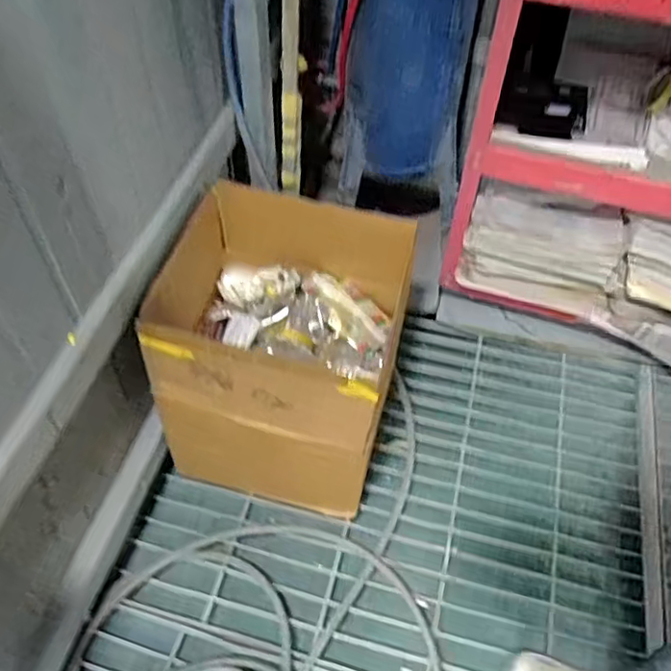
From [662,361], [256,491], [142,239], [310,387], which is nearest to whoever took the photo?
[310,387]

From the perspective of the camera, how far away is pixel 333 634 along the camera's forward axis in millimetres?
1033

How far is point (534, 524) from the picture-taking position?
1.15 m

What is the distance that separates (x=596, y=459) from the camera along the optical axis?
1236mm

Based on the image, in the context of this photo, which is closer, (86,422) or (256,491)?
(86,422)

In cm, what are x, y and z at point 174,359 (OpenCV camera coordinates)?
(-22.7, 3.3, 89.1)

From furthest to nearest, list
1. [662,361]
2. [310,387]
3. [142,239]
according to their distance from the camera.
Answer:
[662,361]
[142,239]
[310,387]

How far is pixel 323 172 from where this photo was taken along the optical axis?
159.1 cm

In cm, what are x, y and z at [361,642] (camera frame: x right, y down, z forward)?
(4.3, 50.1, 103.2)

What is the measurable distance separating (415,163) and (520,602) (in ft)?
2.77

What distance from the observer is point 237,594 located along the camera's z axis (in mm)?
1064

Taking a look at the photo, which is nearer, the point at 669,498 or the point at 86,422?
the point at 86,422

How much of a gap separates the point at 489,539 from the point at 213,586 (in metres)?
0.49

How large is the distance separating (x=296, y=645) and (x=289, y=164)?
0.87 metres

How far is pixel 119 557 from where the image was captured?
1069 millimetres

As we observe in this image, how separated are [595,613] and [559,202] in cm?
72.5

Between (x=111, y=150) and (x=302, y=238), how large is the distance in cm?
33.4

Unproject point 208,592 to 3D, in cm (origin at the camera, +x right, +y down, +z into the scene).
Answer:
(-21.4, 43.3, 106.4)

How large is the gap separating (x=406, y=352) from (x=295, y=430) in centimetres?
51.4

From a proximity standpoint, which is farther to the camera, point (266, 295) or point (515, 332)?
point (515, 332)

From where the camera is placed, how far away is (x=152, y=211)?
1.01 m

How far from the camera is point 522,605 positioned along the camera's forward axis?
1065mm

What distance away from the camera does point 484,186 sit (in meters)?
1.16
